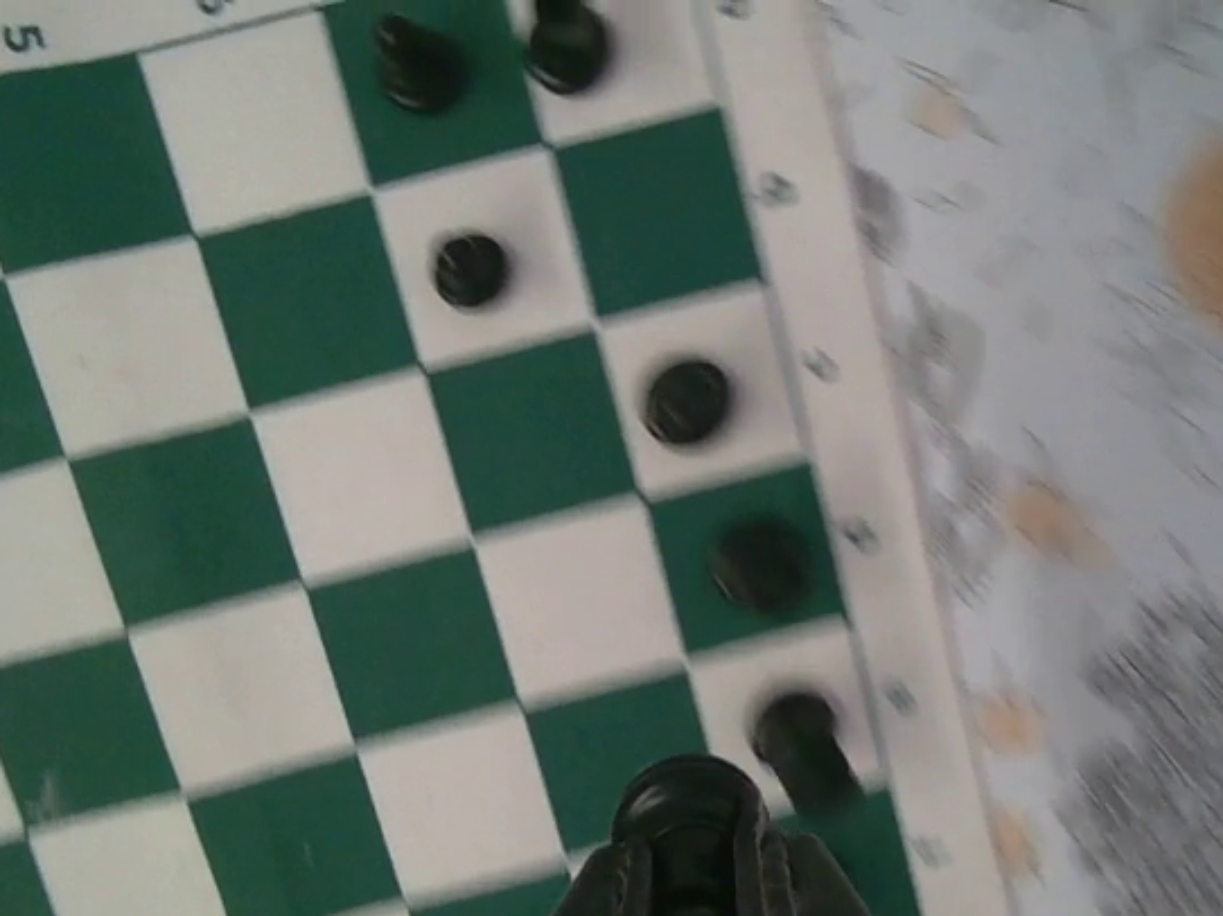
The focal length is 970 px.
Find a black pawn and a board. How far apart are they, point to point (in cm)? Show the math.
Black pawn: pixel (565, 57), depth ≈ 18.6 cm
Board: pixel (240, 630), depth ≈ 20.5 cm
Gap in the image plane ≈ 13.3 cm
Depth gap = 20.5 − 18.6 = 1.9 cm
Distance = √(gap in the image plane² + depth gap²) = √(13.3² + 1.9²) = 13.4 cm
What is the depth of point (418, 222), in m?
0.197
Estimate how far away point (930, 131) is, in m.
0.201
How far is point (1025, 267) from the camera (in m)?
0.206
